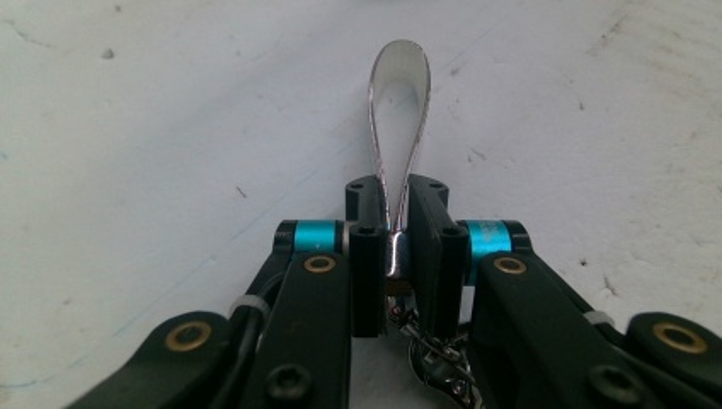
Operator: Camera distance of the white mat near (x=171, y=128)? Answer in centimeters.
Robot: 13.8
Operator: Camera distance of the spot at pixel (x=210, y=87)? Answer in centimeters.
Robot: 14.8
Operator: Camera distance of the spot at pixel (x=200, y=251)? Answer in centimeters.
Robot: 11.2
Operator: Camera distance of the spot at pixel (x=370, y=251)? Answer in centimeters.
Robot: 7.6
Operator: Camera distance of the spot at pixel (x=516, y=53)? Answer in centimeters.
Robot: 15.1
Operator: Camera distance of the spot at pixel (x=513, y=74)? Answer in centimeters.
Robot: 14.5
